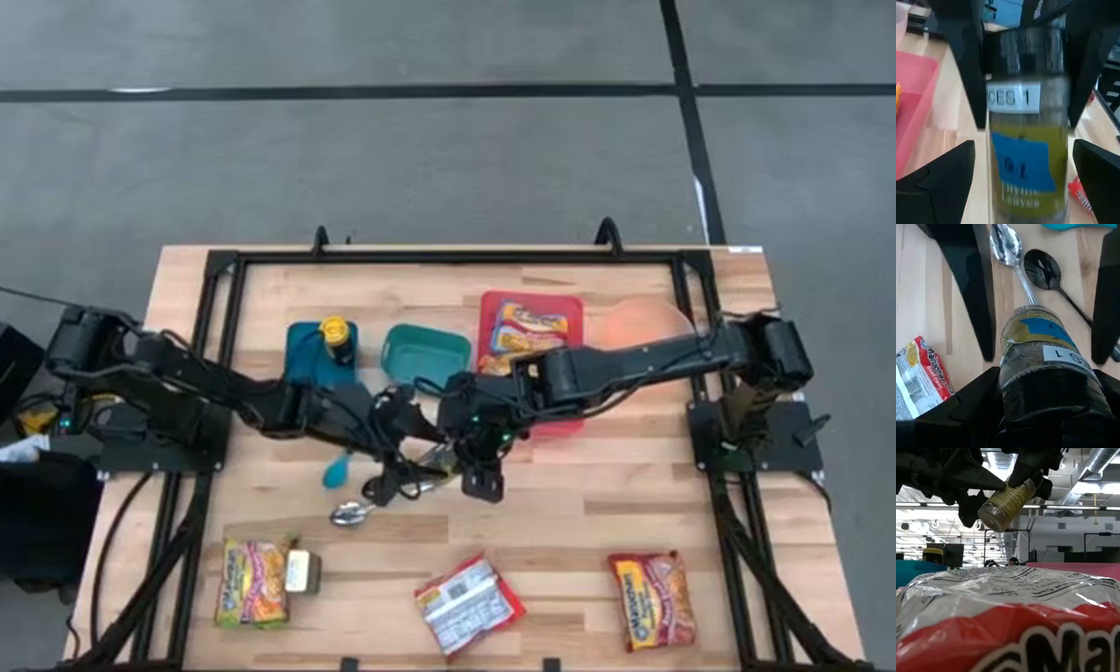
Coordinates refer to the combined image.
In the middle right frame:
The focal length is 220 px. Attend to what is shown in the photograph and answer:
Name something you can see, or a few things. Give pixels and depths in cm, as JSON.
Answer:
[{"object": "black spoon", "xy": [1044, 271], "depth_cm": 26.6}, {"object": "metal spoon", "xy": [1008, 247], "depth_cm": 28.6}]

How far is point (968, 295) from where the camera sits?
100 mm

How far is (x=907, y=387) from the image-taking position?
0.904 feet

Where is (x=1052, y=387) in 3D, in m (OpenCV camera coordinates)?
(0.014, 0.016, 0.068)

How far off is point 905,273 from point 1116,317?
0.337m

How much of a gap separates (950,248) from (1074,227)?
240mm

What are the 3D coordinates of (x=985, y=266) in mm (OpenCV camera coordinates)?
(-10, -32, 103)

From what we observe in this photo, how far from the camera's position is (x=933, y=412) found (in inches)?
2.58

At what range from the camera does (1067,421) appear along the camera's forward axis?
0.060 metres

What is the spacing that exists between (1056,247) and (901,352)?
0.244m

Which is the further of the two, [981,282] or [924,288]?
[924,288]

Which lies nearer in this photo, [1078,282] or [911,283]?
[1078,282]

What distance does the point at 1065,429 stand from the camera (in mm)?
60

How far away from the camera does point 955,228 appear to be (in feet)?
0.286

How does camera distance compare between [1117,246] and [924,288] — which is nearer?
[1117,246]

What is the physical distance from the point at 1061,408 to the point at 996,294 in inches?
9.93

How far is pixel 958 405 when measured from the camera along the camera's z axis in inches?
2.73

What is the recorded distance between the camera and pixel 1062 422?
6.0cm
